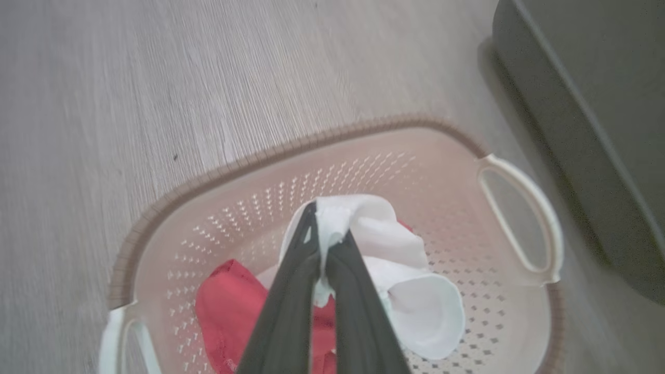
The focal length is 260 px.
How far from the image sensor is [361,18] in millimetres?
496

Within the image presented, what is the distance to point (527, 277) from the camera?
211mm

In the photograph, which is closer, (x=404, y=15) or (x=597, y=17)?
(x=597, y=17)

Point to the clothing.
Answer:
(379, 234)

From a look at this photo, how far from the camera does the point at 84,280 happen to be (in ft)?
0.86

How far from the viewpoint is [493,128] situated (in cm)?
43.3

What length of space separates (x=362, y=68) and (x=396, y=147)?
0.884 ft

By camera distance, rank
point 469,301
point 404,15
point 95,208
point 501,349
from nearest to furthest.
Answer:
point 501,349 < point 469,301 < point 95,208 < point 404,15

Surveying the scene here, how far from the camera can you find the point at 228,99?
372 mm

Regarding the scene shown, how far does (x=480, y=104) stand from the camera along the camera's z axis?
441 millimetres

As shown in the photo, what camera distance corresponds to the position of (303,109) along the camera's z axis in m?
0.40

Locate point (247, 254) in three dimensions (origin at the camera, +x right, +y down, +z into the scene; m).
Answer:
(-0.086, 0.079, 0.261)

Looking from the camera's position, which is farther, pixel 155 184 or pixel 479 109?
pixel 479 109

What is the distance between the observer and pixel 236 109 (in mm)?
370

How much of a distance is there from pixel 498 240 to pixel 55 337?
1.475 ft

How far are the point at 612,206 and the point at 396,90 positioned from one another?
0.35m

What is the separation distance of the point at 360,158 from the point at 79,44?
434mm

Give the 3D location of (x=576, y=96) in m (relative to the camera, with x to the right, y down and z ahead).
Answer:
(0.339, -0.112, 0.333)
